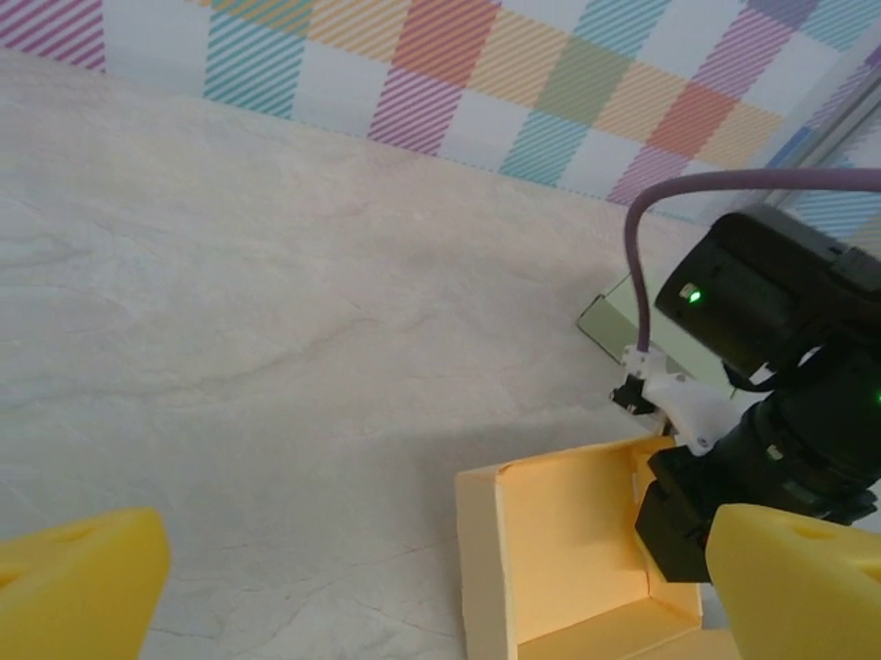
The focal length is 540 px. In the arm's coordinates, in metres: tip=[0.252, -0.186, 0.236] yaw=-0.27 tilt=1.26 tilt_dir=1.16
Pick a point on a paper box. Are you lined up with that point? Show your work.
Paper box: pixel (565, 543)
Spot straight below the gripper: below the image
Error right in the image: about 0.169 m
Error up in the image: about 0.100 m
Image right, in the arm's axes = (cos(yaw), sin(yaw)) = (cos(-0.27), sin(-0.27)) = (0.964, -0.267)
Image up, in the arm's axes = (-sin(yaw), cos(yaw)) = (0.267, 0.964)
Move = error right * image right + error up * image up = 0.169 * (0.964, -0.267) + 0.100 * (0.267, 0.964) = (0.190, 0.051) m
New position = tip + move = (0.252, -0.186) + (0.190, 0.051) = (0.442, -0.135) m
Distance to move = sqrt(0.190^2 + 0.051^2) = 0.197 m
Lined up (within 0.02 m)? 0.197 >= 0.02, so no
